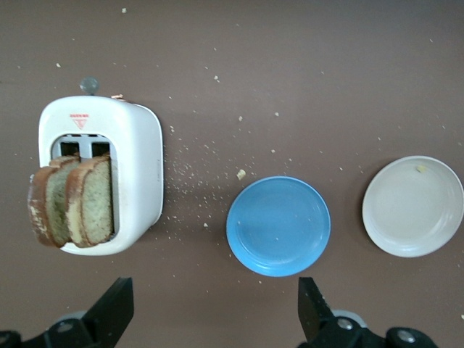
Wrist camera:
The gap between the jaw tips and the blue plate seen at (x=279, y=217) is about 39.6 centimetres.
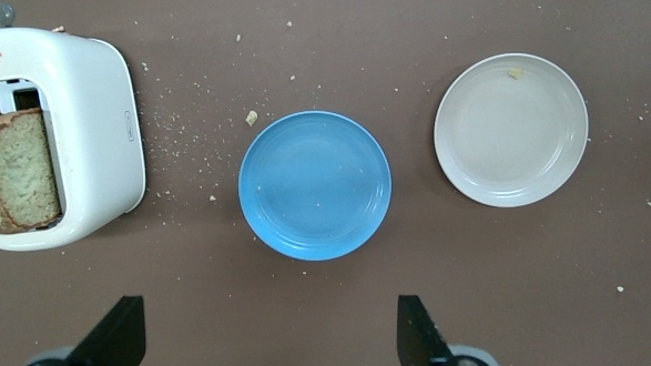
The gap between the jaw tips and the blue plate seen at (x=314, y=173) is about 40.8 centimetres.
